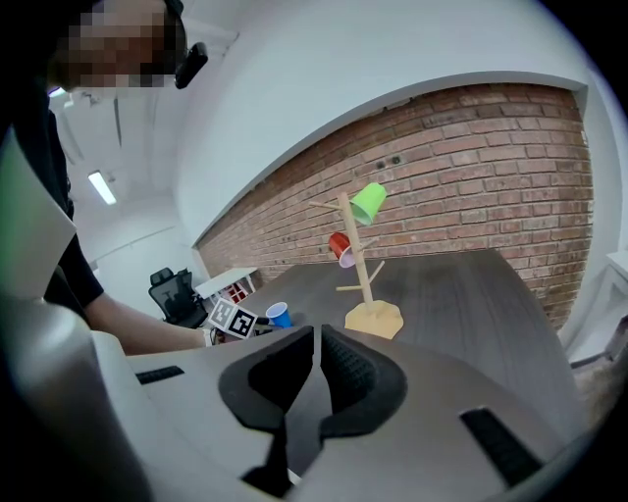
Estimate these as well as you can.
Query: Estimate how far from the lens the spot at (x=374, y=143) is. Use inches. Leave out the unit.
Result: 22.0
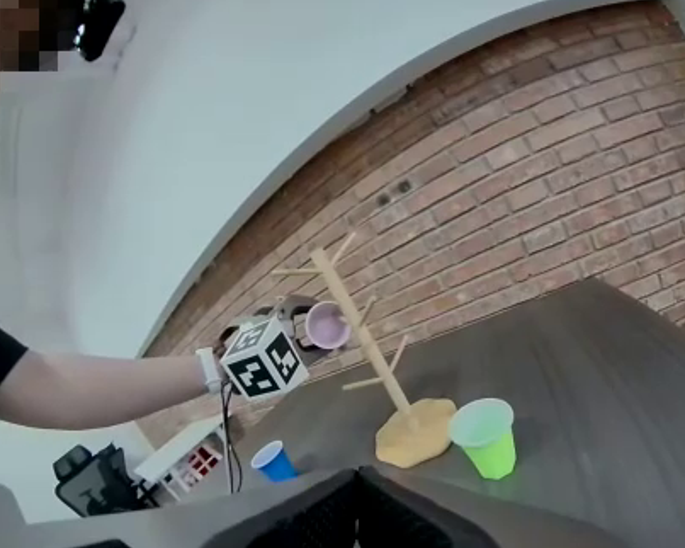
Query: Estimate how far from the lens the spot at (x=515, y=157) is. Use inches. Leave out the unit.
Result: 23.8
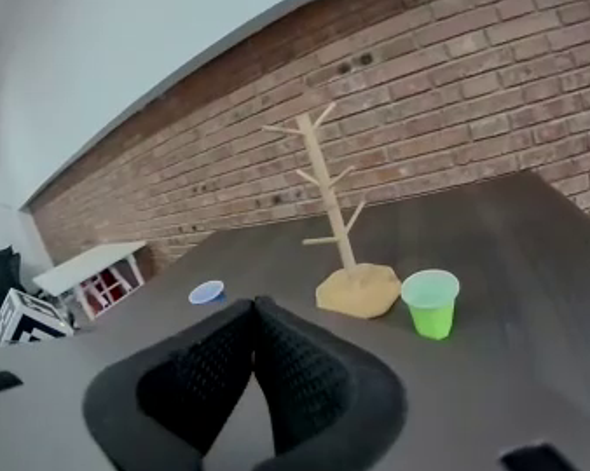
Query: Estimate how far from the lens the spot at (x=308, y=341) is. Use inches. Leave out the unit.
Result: 3.4
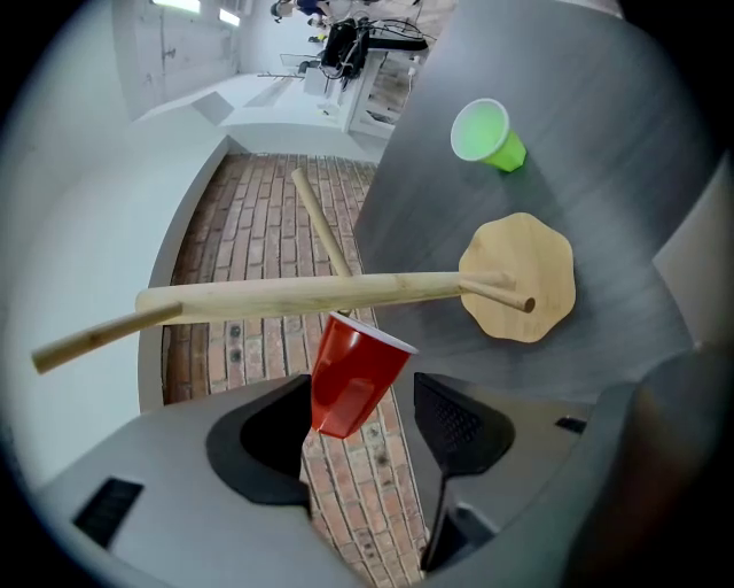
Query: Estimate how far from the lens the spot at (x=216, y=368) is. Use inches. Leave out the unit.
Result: 15.1
